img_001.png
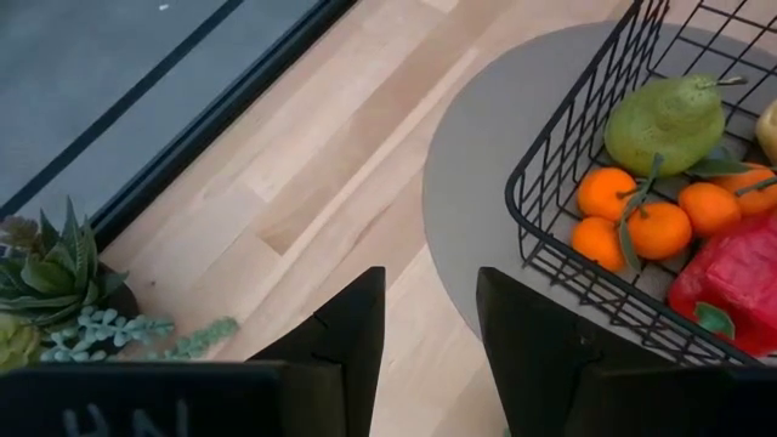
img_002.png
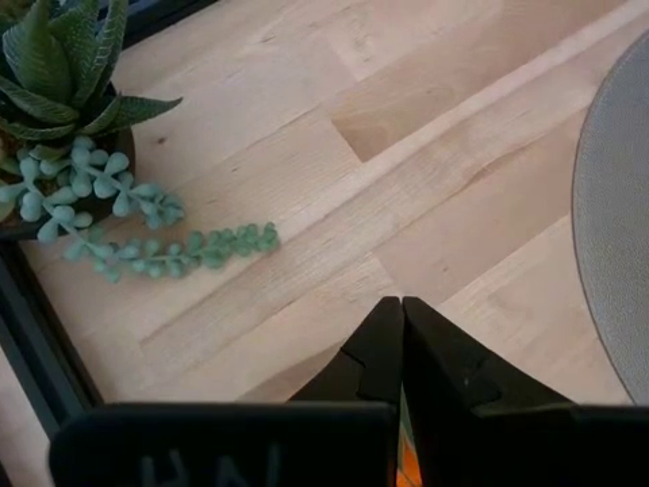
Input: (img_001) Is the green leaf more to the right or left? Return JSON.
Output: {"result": "right"}
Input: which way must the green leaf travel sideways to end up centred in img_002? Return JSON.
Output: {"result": "right"}
